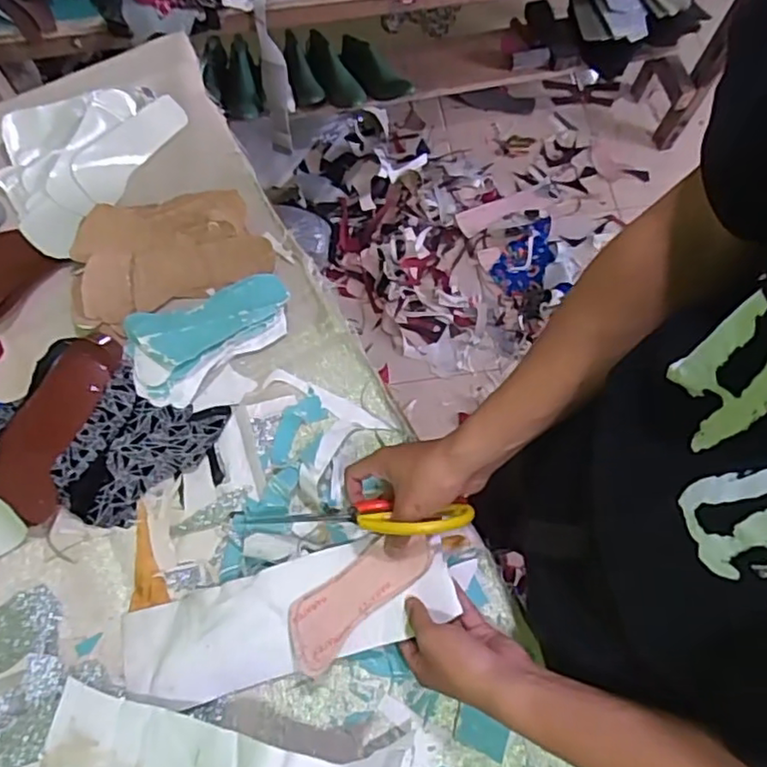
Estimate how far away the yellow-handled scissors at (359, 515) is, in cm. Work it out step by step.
Opposite edges: (237, 512), (468, 525)
Actual size across the view ≈ 21.9 cm
Size in pixels = √((468 - 237)² + (525 - 512)²) = 231 px
Focal length ≈ 620 px
Depth = focal length × actual size / size in pixels = 620 × 21.9 / 231 = 58.8 cm
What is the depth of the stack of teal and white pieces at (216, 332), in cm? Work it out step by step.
Opposite edges: (125, 350), (288, 298)
Actual size across the view ≈ 19.2 cm
Size in pixels = √((288 - 125)² + (350 - 298)²) = 171 px
Depth = focal length × actual size / size in pixels = 620 × 19.2 / 171 = 69.6 cm
